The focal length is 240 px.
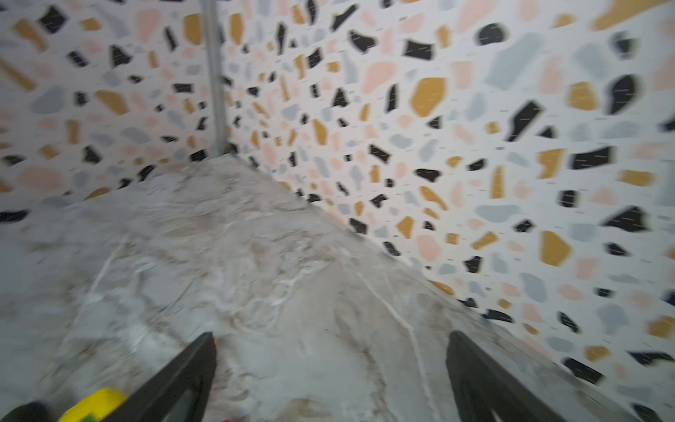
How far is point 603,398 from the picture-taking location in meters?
0.417

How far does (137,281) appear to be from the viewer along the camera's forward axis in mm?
409

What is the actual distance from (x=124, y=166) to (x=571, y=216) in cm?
95.0

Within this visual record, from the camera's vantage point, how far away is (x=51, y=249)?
0.422 meters

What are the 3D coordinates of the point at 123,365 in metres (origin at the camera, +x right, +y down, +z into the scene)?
(-0.284, 0.200, 0.321)

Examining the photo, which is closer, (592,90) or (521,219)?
(592,90)

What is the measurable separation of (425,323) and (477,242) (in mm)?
179

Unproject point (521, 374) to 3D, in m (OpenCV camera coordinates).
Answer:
(0.332, 0.274, 0.415)

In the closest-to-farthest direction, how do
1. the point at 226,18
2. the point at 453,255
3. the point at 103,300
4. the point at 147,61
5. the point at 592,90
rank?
the point at 592,90
the point at 103,300
the point at 453,255
the point at 147,61
the point at 226,18

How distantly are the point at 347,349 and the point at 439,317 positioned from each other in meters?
0.202

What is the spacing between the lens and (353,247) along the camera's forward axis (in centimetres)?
56.8

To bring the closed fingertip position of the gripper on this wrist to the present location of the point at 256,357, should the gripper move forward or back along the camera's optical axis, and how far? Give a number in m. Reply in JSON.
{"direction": "forward", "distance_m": 0.264}

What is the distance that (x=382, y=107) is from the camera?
1.540 ft

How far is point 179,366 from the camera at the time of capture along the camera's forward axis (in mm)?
74

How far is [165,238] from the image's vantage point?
0.485 meters

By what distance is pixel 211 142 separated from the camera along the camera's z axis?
0.783 m

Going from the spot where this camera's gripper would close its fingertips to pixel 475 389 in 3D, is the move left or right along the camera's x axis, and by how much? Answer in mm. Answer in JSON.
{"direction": "right", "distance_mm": 48}

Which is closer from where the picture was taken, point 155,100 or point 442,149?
point 442,149

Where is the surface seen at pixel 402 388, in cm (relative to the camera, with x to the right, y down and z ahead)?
(10.6, 25.9, 36.4)

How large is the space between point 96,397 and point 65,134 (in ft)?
1.720

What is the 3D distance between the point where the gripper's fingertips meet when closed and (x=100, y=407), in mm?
315

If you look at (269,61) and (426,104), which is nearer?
(426,104)

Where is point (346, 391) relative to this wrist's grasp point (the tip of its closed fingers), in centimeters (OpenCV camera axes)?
(2.0, 20.2, 25.3)

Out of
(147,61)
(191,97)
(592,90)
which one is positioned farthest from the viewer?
(191,97)

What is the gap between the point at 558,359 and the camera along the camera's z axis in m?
0.457

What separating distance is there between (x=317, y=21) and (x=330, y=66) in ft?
0.258

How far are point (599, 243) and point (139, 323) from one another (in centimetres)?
71.3
